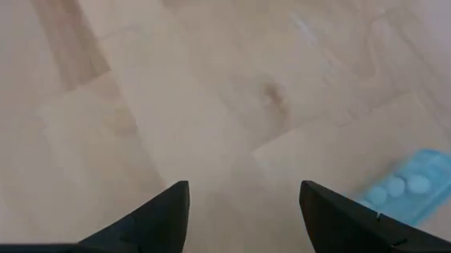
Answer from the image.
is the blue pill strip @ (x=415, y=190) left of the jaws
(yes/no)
No

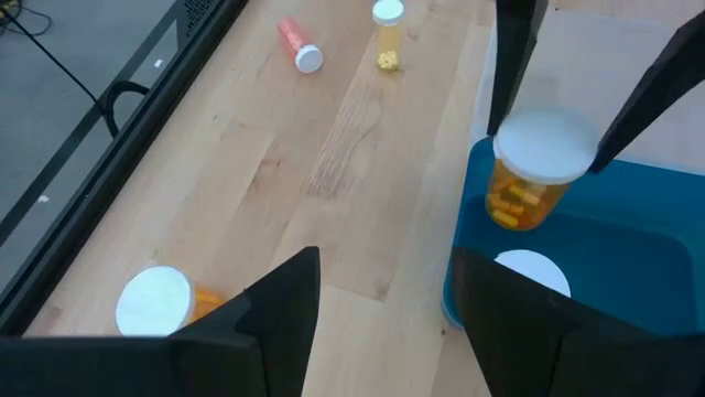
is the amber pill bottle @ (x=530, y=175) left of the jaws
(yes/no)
No

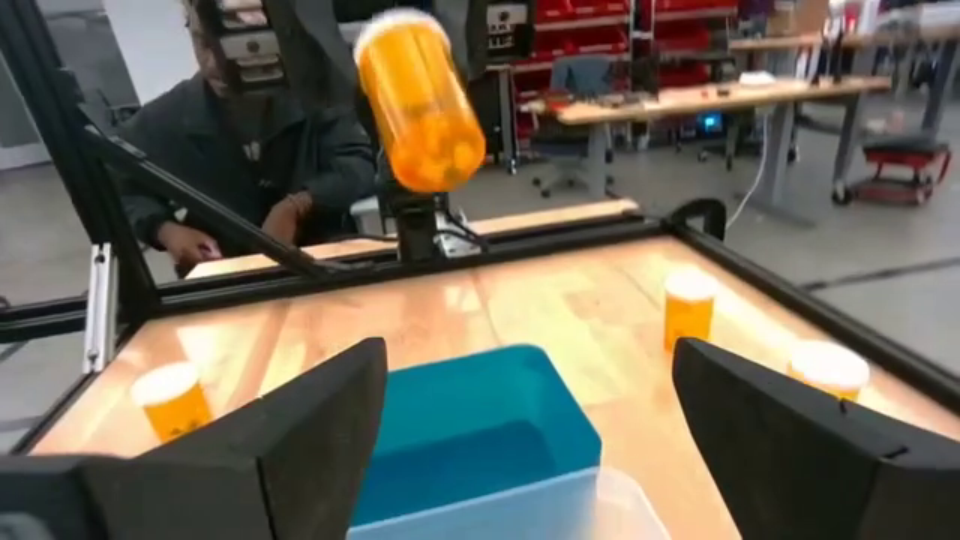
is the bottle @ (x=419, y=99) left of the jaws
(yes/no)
Yes

